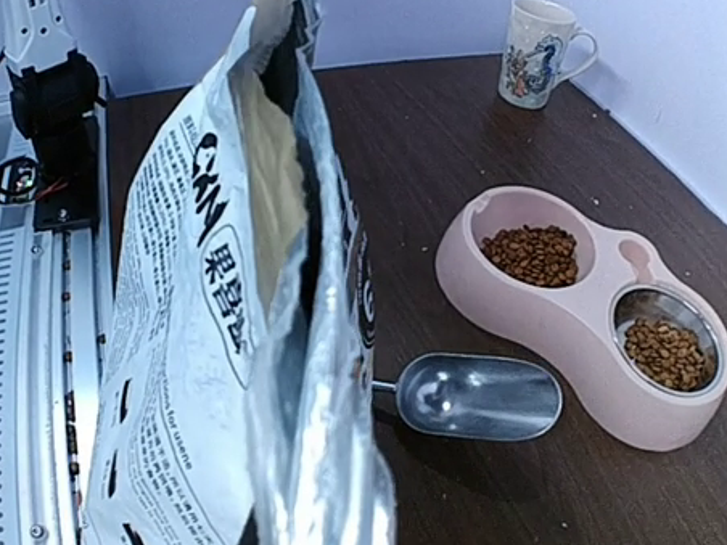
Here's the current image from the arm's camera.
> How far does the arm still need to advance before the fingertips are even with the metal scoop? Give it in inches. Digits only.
8.1
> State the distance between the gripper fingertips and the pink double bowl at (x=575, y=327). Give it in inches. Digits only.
14.6
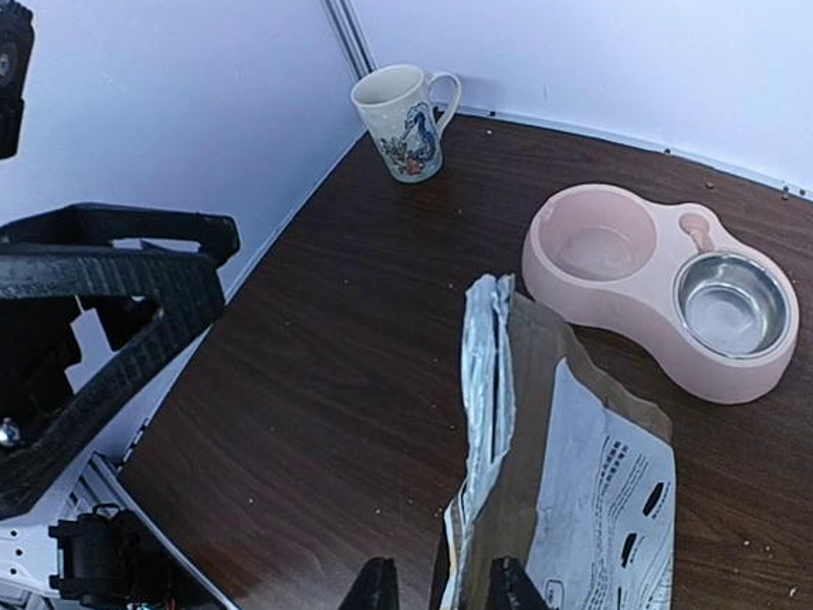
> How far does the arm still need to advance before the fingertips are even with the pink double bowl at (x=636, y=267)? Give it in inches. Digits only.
14.7
